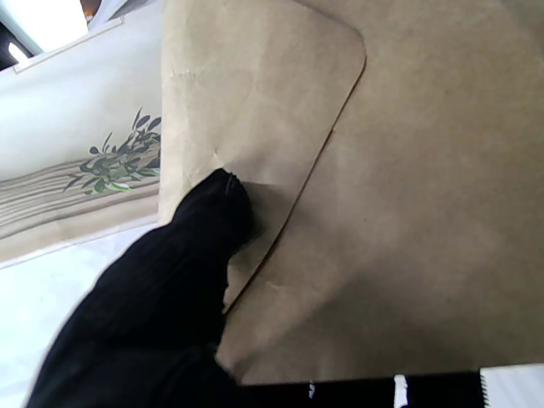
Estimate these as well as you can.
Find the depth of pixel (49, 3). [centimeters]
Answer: About 295.5cm.
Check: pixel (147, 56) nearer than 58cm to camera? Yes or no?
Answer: no
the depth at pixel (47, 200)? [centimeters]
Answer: Roughly 74.2cm.
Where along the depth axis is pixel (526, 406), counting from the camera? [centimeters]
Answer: About 38.4cm.
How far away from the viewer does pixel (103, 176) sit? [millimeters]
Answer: Pixel (103, 176) sits about 775mm away.
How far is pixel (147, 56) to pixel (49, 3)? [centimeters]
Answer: Just about 279.9cm.
